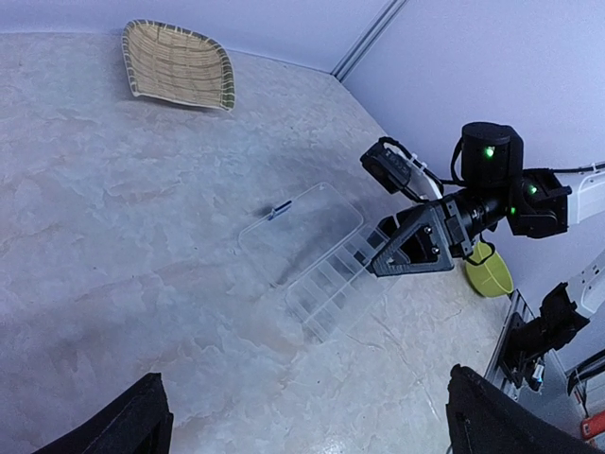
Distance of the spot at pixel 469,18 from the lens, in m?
0.620 m
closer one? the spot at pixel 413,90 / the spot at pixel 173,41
the spot at pixel 173,41
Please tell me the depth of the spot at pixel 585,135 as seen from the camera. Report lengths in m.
0.513 m
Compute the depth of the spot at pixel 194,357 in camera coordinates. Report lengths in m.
0.220 m
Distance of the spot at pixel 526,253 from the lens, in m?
0.660 m
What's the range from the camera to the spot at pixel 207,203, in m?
0.316 m
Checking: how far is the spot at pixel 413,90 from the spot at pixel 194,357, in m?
0.778 m
